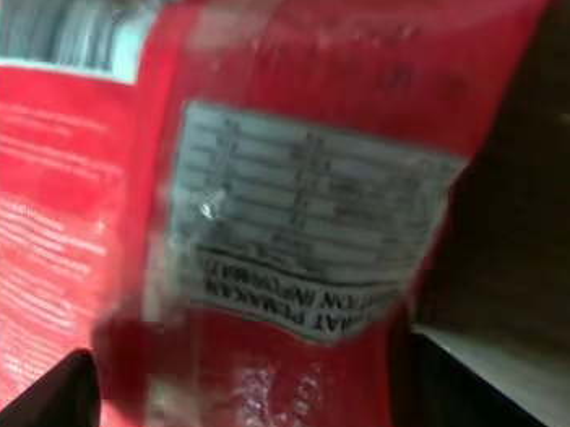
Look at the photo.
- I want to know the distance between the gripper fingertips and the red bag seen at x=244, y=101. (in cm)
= 5.2
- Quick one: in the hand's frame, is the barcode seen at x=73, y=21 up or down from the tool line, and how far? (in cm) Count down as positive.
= -6.1
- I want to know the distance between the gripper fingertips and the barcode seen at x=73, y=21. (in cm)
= 7.1
